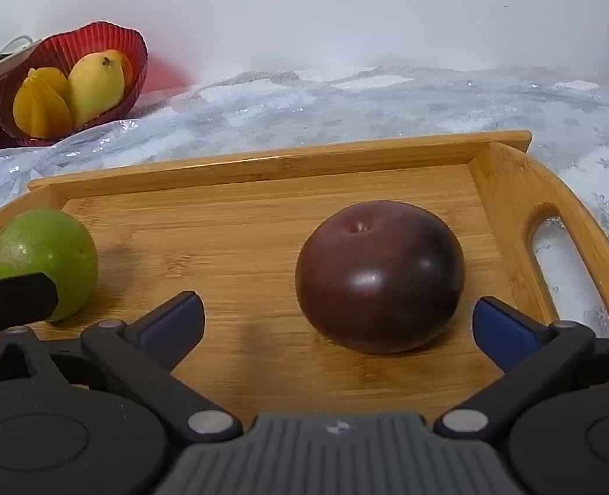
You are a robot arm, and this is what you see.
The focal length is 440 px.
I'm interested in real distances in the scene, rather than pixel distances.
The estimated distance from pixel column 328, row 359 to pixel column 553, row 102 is 0.34 m.
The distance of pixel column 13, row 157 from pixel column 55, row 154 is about 0.06 m.
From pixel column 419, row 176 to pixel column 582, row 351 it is 0.19 m.
